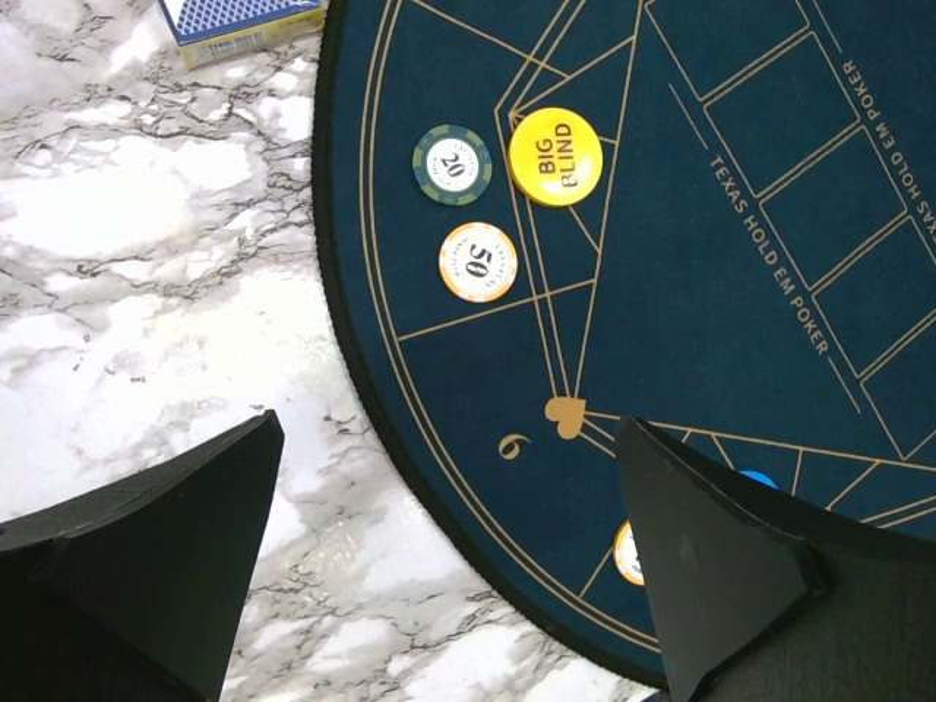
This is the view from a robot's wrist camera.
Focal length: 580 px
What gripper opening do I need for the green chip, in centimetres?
4.0 cm
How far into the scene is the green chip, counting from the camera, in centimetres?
28.6 cm
